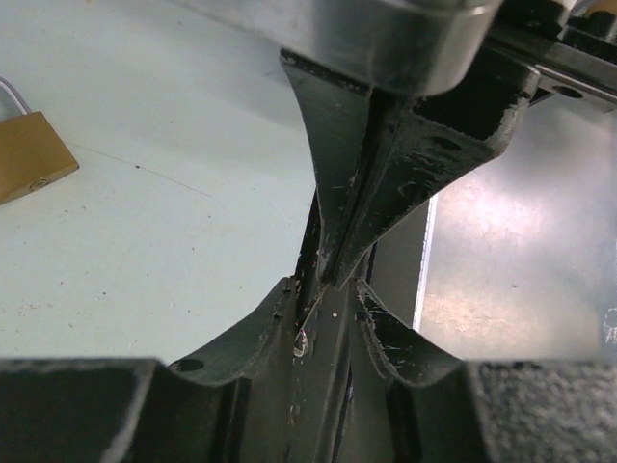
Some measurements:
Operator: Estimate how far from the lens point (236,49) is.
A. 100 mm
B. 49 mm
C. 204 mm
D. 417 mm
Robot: D
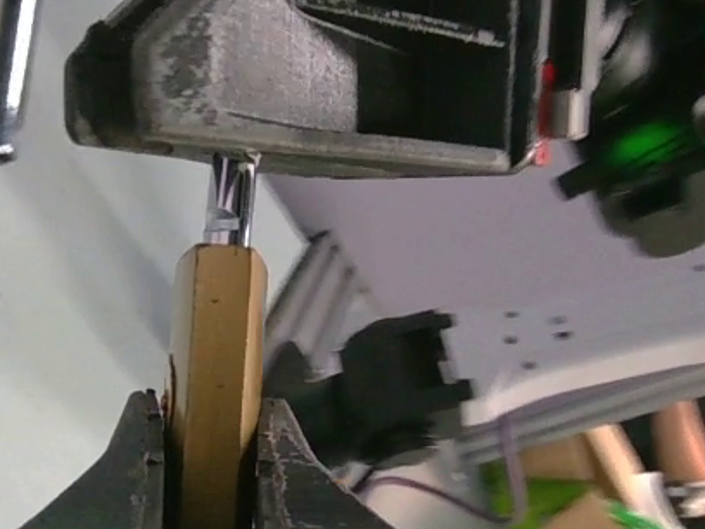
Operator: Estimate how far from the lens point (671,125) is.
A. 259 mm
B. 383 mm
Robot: A
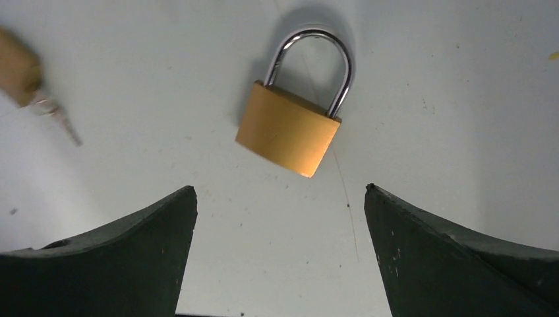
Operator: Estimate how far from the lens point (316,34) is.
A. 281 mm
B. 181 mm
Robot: B
